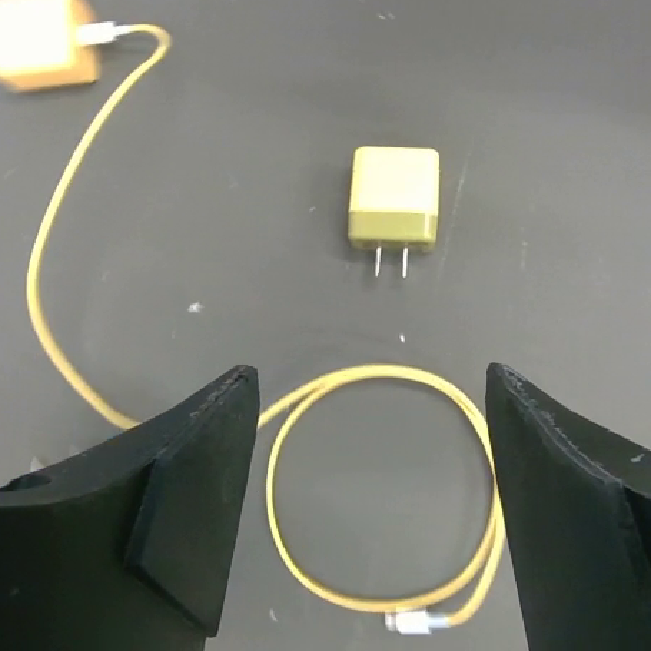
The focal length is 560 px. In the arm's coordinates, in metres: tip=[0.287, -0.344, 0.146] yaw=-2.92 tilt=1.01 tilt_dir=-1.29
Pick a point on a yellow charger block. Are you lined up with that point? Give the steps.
Yellow charger block: pixel (33, 50)
Spot straight below the gripper: (399, 382)
Error right in the image: about -0.178 m
Error up in the image: about 0.165 m
Image right, in the arm's axes = (cos(yaw), sin(yaw)) = (cos(-2.92), sin(-2.92)) = (-0.976, -0.220)
Image up, in the arm's axes = (-sin(yaw), cos(yaw)) = (0.220, -0.976)
Move = error right * image right + error up * image up = -0.178 * (-0.976, -0.220) + 0.165 * (0.220, -0.976) = (0.210, -0.122) m
New position = tip + move = (0.287, -0.344) + (0.210, -0.122) = (0.497, -0.466) m
Distance to move = sqrt(0.210^2 + (-0.122)^2) = 0.243 m
Lined up (within 0.02 m)? 0.243 >= 0.02, so no
